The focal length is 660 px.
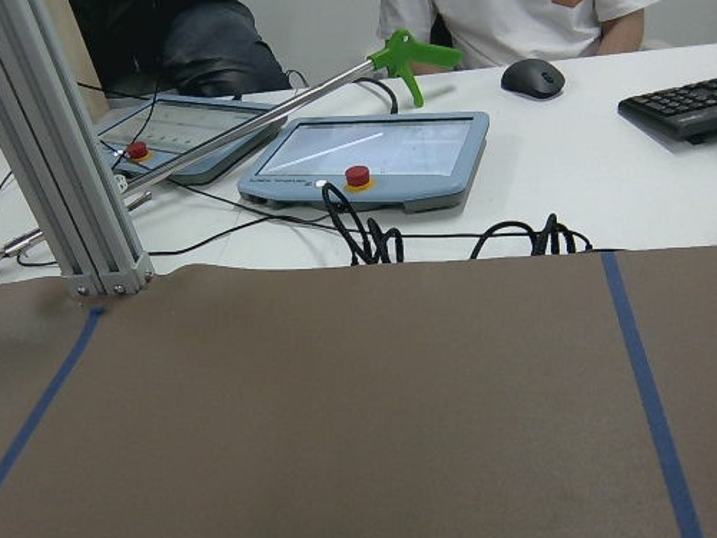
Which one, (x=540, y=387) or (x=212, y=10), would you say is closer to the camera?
(x=540, y=387)

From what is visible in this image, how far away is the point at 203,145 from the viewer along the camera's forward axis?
2.924ft

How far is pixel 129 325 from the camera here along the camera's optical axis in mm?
519

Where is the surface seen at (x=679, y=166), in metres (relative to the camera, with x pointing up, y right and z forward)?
(0.121, 0.379, 0.784)

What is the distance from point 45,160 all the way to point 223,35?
917 mm

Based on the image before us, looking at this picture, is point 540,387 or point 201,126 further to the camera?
point 201,126

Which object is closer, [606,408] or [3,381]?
[606,408]

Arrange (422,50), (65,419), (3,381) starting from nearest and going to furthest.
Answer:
1. (65,419)
2. (3,381)
3. (422,50)

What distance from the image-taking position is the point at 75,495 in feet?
1.30

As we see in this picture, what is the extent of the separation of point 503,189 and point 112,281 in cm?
47.1

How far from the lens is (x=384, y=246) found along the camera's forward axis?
60.7 cm

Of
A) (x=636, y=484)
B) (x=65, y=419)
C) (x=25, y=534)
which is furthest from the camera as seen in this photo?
(x=65, y=419)

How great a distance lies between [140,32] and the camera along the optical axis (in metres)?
1.40

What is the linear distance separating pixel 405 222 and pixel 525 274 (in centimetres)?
28.6

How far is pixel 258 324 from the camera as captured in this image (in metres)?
0.50

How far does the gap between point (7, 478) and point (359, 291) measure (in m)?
0.27

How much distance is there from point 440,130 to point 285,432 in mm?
574

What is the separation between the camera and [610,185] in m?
0.78

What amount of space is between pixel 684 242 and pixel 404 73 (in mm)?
510

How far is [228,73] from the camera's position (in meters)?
1.24

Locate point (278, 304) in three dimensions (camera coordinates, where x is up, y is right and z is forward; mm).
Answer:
(-27, -63, 516)

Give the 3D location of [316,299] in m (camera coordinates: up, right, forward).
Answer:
(-0.024, -0.032, 0.513)

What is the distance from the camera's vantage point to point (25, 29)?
422 millimetres
